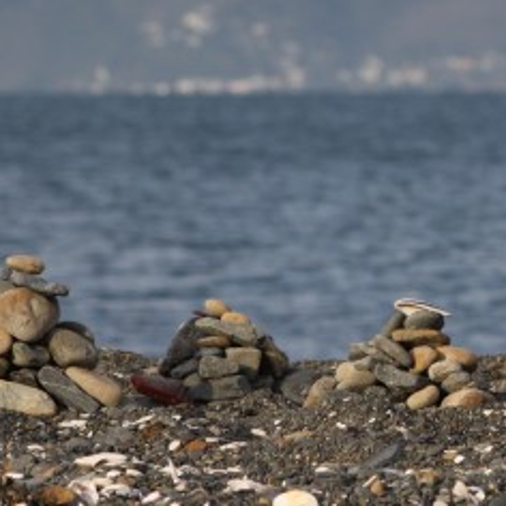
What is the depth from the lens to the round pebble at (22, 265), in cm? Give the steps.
Opposite edges: (4, 262), (45, 266)
Physical span parallel to the image plane: about 17.1 cm
Apparent span = sqrt((45 - 4)^2 + (266 - 262)^2) = 41 px
Focal length: about 2100 px
Depth = focal length * physical span / apparent span = 2100 * 17.1 / 41 = 875.9 cm
